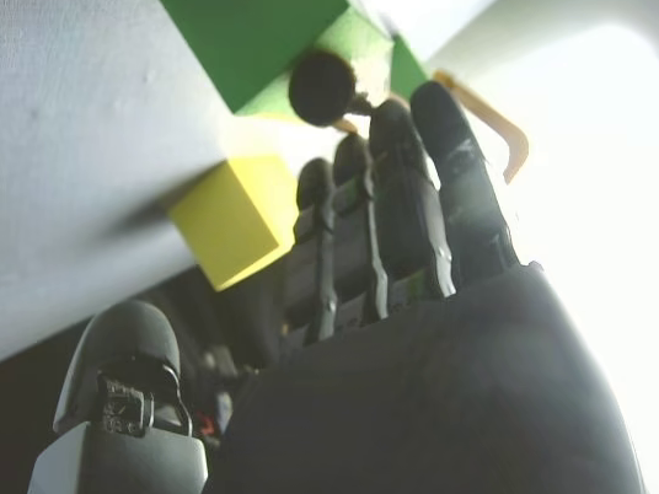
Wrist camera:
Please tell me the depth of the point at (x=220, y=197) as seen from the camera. 44.1 centimetres
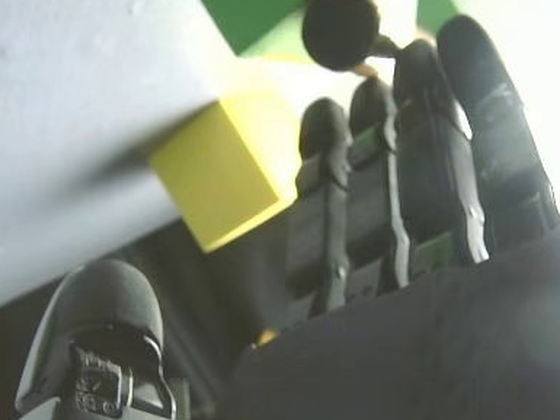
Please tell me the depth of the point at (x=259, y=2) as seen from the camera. 15.8 centimetres
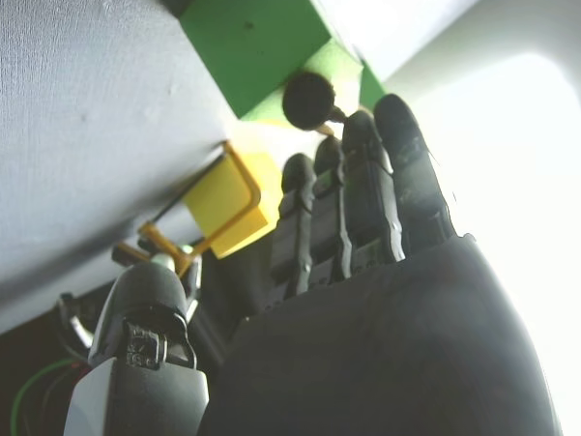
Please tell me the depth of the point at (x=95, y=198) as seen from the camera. 32.3 centimetres
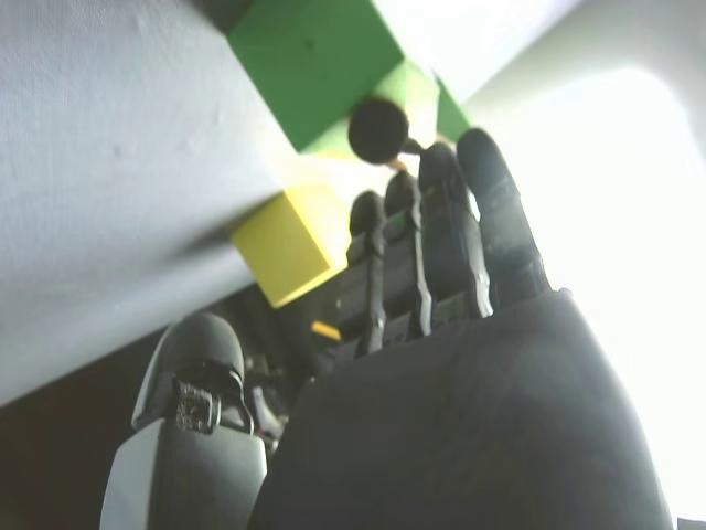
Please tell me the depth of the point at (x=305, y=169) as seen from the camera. 39.7 centimetres
